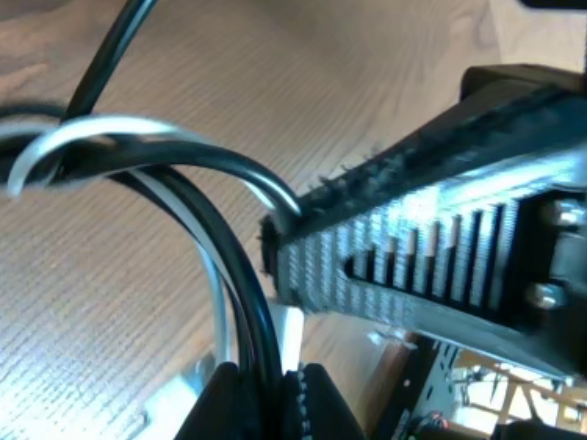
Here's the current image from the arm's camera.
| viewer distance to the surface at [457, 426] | 49.2 centimeters |
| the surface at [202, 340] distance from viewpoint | 30.1 centimeters |
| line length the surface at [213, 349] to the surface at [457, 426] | 30.0 centimeters |
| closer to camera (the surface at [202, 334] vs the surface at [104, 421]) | The surface at [104, 421] |
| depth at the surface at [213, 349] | 30.8 centimeters |
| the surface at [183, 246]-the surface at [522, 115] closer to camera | The surface at [522, 115] |
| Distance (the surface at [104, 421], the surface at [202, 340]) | 7.1 centimeters |
